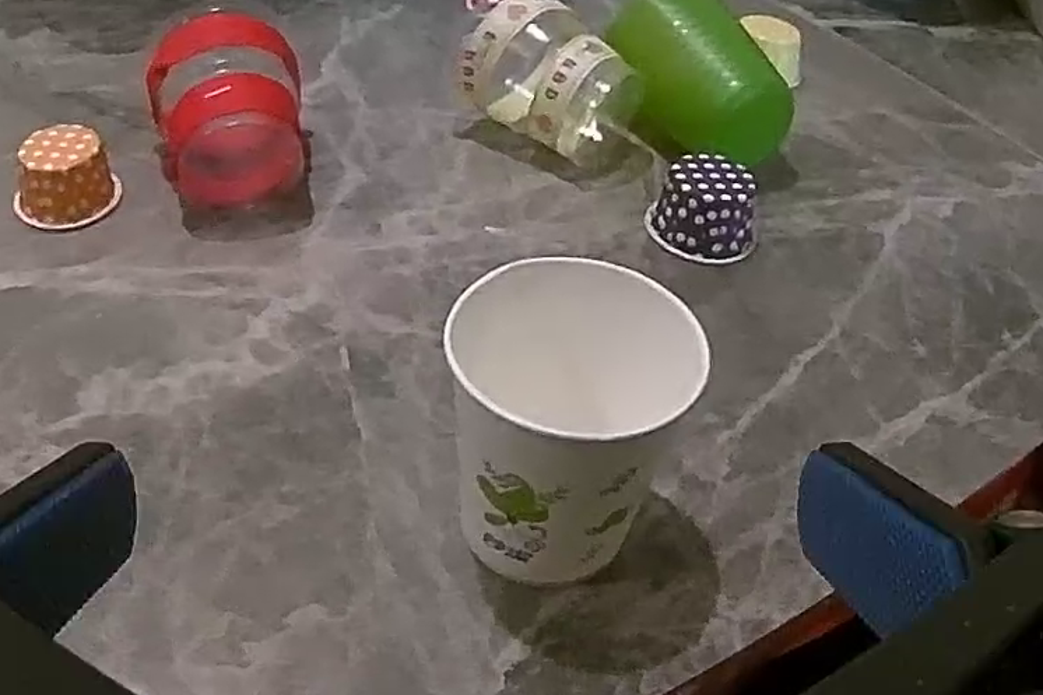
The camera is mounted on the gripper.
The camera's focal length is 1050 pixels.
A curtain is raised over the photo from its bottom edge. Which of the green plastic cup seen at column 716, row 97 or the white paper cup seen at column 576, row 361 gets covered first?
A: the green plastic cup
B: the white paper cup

B: the white paper cup

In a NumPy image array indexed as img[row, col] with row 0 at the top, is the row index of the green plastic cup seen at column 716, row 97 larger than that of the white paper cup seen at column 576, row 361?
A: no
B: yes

A: no

